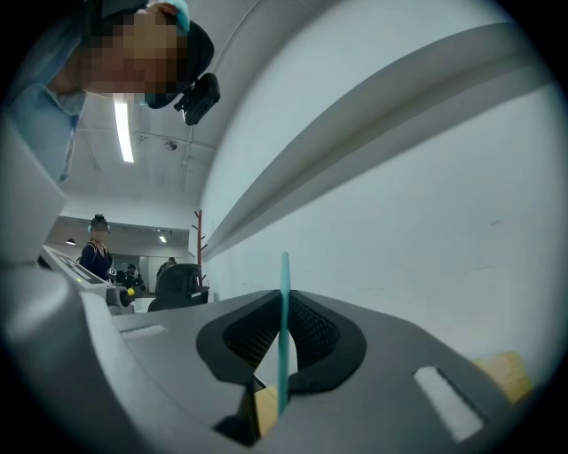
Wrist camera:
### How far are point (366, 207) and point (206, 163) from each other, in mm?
2759 millimeters

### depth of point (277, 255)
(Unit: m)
0.659 meters

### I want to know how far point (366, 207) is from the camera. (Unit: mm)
363 millimeters

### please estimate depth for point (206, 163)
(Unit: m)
2.201 meters

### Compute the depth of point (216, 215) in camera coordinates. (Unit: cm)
110.8 centimeters

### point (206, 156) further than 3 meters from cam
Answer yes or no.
no

